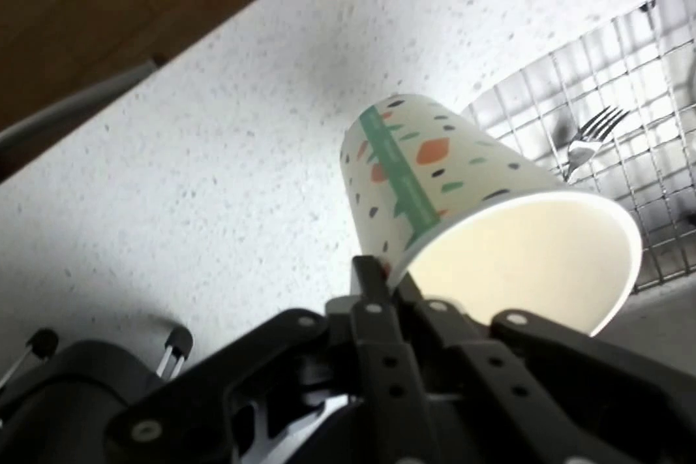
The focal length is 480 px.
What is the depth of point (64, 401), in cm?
25.8
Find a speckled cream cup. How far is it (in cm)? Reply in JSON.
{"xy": [503, 240], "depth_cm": 19.4}
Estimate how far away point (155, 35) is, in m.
1.11
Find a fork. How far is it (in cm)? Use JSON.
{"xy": [593, 132], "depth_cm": 46.9}
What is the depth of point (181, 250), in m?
0.32
